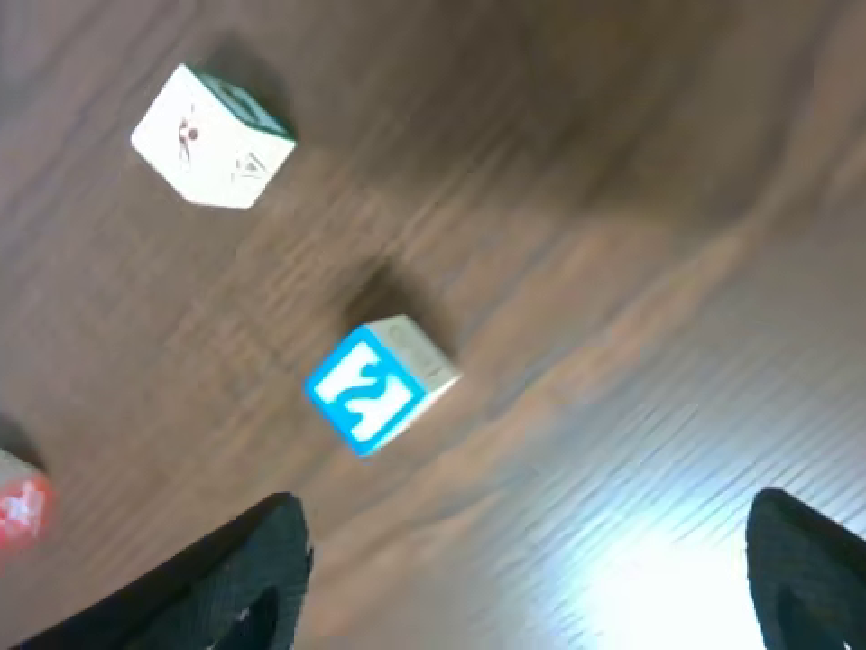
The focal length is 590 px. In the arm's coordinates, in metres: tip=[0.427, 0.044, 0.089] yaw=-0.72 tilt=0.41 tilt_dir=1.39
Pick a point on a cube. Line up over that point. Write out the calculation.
Cube: at (210, 138)
Where the gripper would land: (586, 405)
Offset right in the image ≈ -0.113 m
Offset up in the image ≈ 0.083 m
Image right, in the arm's axes = (cos(yaw), sin(yaw)) = (cos(-0.72), sin(-0.72)) = (0.752, -0.659)
Image up, in the arm's axes = (-sin(yaw), cos(yaw)) = (0.659, 0.752)
Move = offset right × image right + offset up × image up = -0.113 × (0.752, -0.659) + 0.083 × (0.659, 0.752) = (-0.030, 0.137) m
Goal = tip + move = (0.427, 0.044) + (-0.030, 0.137) = (0.397, 0.181) m
Length of the move = √((-0.030)² + 0.137²) = 0.140 m
Lined up already (within 0.02 m)? 0.140 ≥ 0.02, so no
